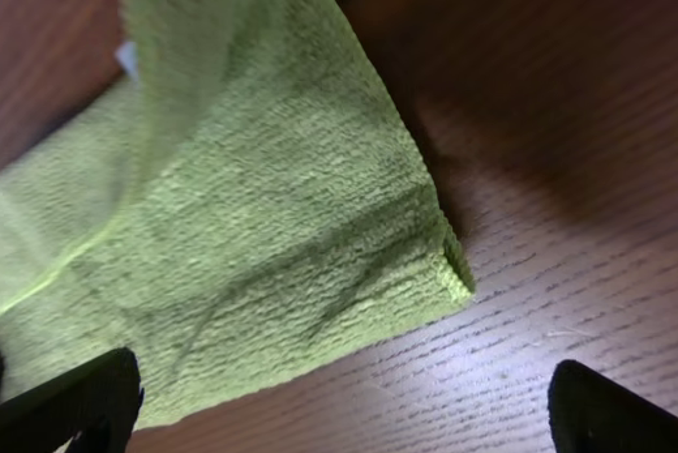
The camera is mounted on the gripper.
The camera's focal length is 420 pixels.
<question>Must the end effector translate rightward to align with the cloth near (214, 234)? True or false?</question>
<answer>false</answer>
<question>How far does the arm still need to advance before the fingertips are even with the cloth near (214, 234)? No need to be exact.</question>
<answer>0.07 m</answer>
